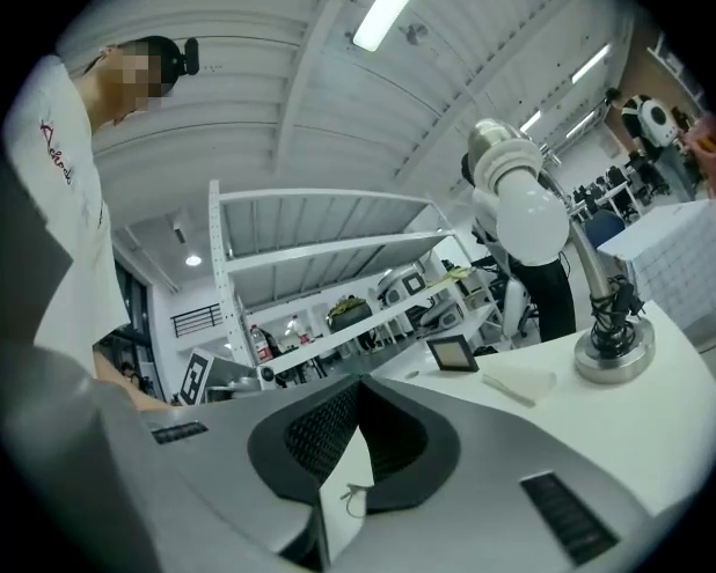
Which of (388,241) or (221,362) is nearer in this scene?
(221,362)

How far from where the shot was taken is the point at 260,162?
1.49 m

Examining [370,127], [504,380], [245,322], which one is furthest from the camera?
[370,127]

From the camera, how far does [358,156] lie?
1.99m

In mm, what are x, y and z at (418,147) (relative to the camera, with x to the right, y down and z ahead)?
(891, -2061, 2099)

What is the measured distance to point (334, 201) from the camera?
3.801 feet

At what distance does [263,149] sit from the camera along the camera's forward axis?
138.5cm

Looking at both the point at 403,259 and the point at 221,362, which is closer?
the point at 221,362

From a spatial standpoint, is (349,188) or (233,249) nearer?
(233,249)

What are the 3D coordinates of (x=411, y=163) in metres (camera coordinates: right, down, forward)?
(0.823, -1.897, 2.300)

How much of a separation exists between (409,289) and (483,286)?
901 mm

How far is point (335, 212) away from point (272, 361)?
111.0 cm

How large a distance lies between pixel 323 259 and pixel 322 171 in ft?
5.50

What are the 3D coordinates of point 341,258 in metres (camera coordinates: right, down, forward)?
(-0.106, -0.175, 1.091)

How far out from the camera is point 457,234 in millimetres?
1627

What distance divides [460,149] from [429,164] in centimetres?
69.6

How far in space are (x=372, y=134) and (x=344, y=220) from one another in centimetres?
135.5

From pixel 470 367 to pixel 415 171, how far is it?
295.0 cm

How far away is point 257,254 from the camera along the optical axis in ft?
4.24

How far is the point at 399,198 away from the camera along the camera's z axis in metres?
1.42

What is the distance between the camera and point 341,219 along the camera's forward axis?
1.39 meters

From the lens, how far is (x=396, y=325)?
4073 millimetres

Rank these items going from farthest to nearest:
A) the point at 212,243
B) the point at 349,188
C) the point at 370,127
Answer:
1. the point at 349,188
2. the point at 370,127
3. the point at 212,243
